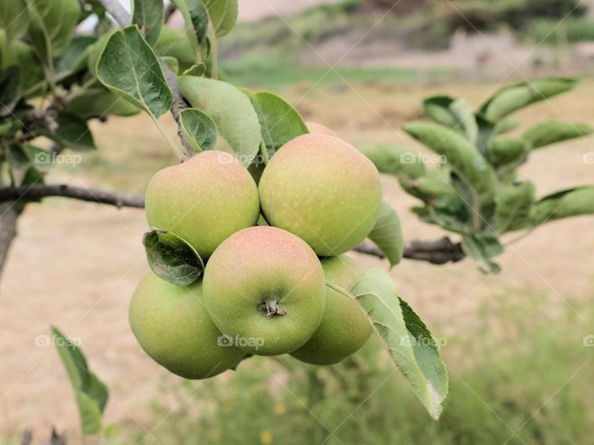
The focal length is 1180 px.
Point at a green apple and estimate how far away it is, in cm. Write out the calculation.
Position in the image: (265, 291)
Endpoints: (238, 231), (292, 350)
Apparent size = √((292 - 238)² + (350 - 231)²) = 131 px
Real size ≈ 6.6 cm
Depth = focal length × real size / apparent size = 1180 × 6.6 / 131 = 59.5 cm
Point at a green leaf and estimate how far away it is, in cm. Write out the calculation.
Position in the image: (403, 338)
Endpoints: (365, 270), (441, 409)
Apparent size = √((441 - 365)² + (409 - 270)²) = 158 px
Real size ≈ 7.7 cm
Depth = focal length × real size / apparent size = 1180 × 7.7 / 158 = 57.5 cm
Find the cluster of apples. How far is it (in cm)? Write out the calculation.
Position in the image: (260, 258)
Endpoints: (158, 362), (361, 153)
Apparent size = √((361 - 158)² + (362 - 153)²) = 291 px
Real size ≈ 15.2 cm
Depth = focal length × real size / apparent size = 1180 × 15.2 / 291 = 61.6 cm
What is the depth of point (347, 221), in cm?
63.2
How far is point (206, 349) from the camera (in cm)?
63.2
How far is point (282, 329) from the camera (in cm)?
60.0
